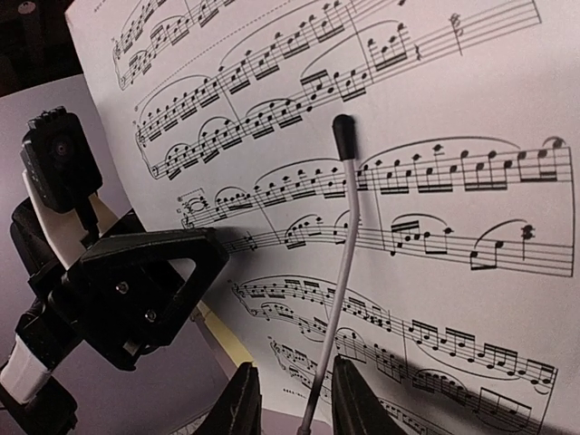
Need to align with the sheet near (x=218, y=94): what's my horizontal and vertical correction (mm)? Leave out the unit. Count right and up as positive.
(-25, +83)

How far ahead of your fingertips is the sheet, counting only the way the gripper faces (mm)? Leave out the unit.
41

